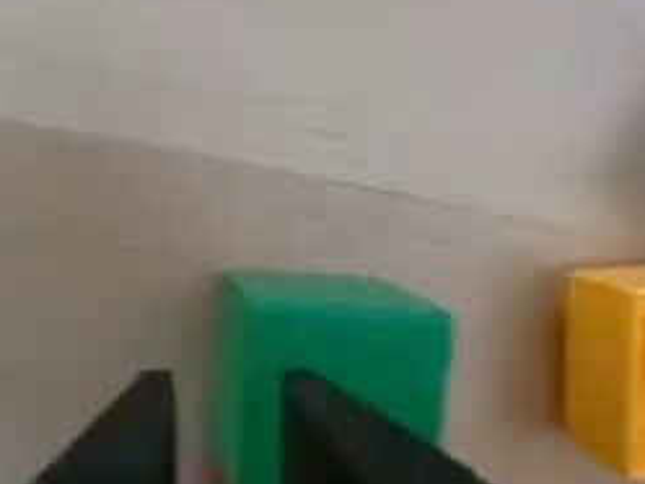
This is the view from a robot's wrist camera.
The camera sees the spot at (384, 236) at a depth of 6.1 inches.
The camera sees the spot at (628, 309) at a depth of 5.7 inches.
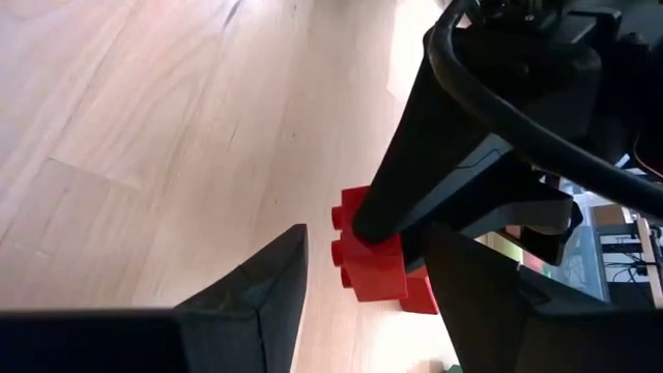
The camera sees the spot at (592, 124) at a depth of 5.0 inches.
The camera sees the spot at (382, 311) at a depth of 9.8 inches.
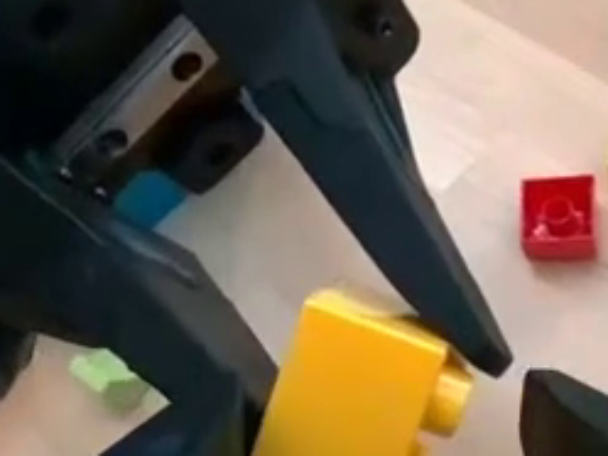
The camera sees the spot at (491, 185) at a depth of 15.5 inches.
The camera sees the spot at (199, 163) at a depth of 7.0 inches.
